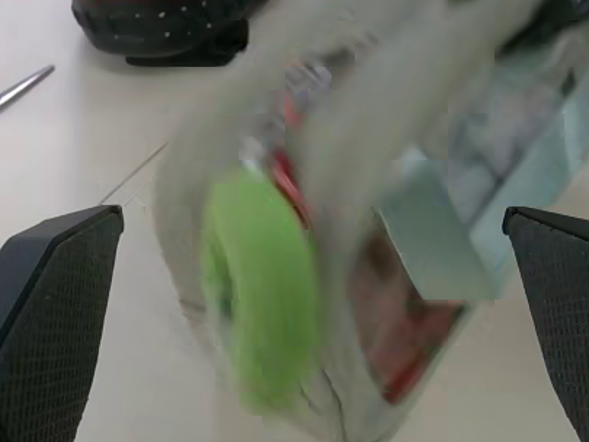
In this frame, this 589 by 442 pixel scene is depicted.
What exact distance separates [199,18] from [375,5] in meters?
0.24

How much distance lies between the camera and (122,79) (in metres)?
0.44

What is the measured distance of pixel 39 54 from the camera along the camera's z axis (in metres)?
0.46

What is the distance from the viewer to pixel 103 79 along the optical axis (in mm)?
438

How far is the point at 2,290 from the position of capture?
6.6 centimetres

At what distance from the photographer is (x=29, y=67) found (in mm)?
453

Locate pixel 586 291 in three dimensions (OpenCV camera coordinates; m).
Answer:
(0.040, 0.010, 0.082)

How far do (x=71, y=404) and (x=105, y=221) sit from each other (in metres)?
0.03

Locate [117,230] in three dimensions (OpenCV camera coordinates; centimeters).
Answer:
(-3.1, 0.2, 9.9)

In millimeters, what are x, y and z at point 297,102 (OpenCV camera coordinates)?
(1, -35, 168)

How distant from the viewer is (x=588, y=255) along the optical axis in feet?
0.26

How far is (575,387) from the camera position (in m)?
0.09

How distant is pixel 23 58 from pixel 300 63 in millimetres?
378

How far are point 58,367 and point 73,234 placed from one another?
18mm

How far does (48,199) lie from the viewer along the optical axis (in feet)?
1.19

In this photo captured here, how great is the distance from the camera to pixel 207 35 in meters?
0.41

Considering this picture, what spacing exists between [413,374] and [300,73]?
0.13m
